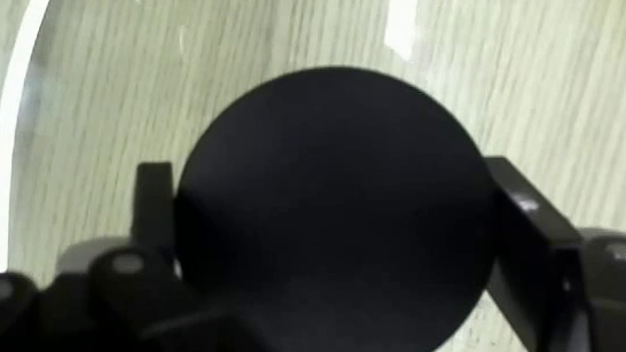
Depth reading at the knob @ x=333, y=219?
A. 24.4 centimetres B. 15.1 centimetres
B.

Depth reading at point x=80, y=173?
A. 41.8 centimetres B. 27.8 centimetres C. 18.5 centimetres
B.

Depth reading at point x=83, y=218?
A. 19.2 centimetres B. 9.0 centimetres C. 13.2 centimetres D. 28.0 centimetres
D.

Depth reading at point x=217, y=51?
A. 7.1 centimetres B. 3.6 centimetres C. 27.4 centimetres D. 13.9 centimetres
C.

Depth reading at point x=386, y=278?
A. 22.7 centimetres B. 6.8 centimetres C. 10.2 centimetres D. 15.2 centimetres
D.

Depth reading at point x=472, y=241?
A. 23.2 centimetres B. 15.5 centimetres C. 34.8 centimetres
B.

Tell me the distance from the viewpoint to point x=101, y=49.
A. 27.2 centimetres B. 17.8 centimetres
A.

